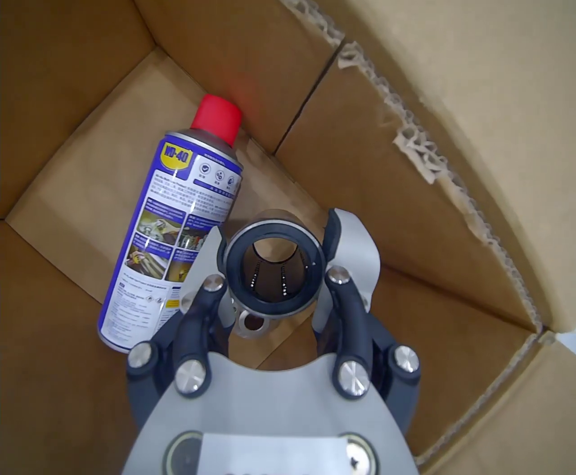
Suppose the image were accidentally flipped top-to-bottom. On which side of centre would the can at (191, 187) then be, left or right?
left

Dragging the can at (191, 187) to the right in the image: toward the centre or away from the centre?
toward the centre

